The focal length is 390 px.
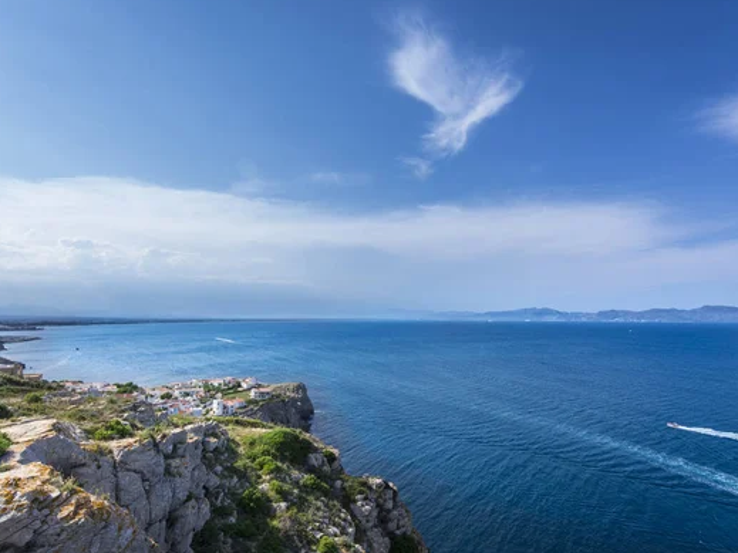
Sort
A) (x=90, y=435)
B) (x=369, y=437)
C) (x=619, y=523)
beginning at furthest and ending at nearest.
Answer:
1. (x=369, y=437)
2. (x=619, y=523)
3. (x=90, y=435)

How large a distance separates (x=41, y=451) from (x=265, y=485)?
1670cm

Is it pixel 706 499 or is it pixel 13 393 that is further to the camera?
pixel 706 499

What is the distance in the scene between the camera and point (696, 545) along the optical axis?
3462 centimetres

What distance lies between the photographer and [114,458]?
17030 millimetres

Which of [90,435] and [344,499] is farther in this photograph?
[344,499]

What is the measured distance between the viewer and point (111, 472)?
16.3 m

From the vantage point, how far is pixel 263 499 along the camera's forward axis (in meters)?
25.6

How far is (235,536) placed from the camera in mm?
22077

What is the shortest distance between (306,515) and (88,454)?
51.0 feet

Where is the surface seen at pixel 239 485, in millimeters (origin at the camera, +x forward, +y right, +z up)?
(26072, -8525, -14015)

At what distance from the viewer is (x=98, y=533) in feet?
34.7

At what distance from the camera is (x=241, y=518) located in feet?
78.1

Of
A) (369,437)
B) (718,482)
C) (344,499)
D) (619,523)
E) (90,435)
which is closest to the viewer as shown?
(90,435)

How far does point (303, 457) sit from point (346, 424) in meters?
40.0

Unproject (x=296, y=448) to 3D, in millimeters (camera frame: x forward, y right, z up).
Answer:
(33426, -6130, -14904)

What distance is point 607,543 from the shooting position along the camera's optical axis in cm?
3547

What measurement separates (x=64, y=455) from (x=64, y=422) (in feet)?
16.4

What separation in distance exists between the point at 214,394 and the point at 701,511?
74.8m

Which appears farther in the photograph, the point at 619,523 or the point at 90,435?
the point at 619,523

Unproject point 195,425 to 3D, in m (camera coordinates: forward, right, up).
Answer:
(27.23, -11.90, -10.46)

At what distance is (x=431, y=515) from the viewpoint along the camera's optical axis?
40.6 meters

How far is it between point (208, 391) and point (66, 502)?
74.2 meters
